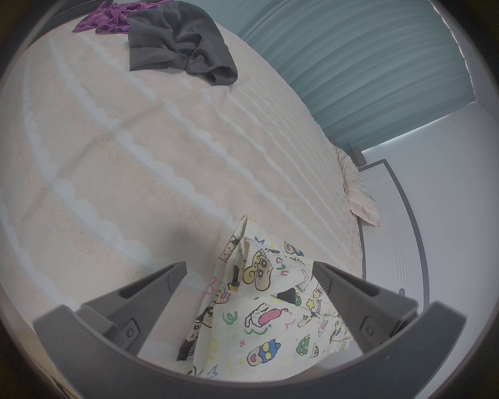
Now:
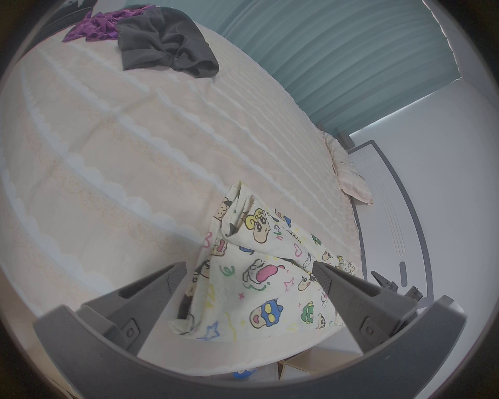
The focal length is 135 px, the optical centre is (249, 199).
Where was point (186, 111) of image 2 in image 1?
[196, 126]
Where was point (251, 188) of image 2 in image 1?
[260, 222]
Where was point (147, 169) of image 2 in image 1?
[146, 204]
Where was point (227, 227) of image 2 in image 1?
[231, 270]
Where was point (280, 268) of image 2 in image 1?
[283, 311]
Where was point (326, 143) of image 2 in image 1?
[339, 159]
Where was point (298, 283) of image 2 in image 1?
[299, 321]
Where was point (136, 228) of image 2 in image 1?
[135, 276]
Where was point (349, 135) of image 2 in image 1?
[361, 152]
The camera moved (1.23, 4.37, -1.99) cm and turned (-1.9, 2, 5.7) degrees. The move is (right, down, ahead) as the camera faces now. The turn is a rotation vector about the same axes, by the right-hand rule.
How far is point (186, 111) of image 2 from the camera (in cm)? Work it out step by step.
In image 1: (196, 126)
Lens distortion: too large to triangulate
Estimated depth ≈ 18.1 cm
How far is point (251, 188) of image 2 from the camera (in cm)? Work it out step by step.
In image 1: (260, 222)
Lens distortion: small
With the camera's turn undone = (260, 222) rotated by (1.9, -2, -5.7) degrees = (257, 216)
Disparity in y = 216 − 188 = 28 px
Pixels from centre = 216 − 199 = 17 px
Depth = (focal length × move down − pixels from centre × move ahead) ÷ disparity = (135 × 4.37 − 17 × (-1.99)) ÷ 28 = (589.95 − (-33.83)) ÷ 28 = 623.78 ÷ 28 = 22.3 cm
